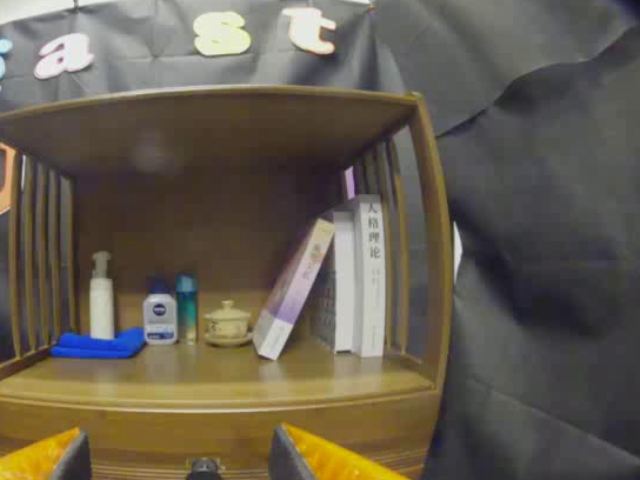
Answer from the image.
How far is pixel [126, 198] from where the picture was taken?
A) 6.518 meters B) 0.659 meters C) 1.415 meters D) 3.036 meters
B)
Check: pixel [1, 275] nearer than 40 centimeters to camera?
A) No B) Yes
A)
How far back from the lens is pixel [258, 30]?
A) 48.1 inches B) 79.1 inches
A)
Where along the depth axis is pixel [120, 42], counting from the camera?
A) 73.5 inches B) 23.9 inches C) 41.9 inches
C)
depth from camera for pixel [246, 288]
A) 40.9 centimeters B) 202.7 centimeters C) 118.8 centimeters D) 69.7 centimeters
D)
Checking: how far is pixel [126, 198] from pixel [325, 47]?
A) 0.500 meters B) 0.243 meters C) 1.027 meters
C)
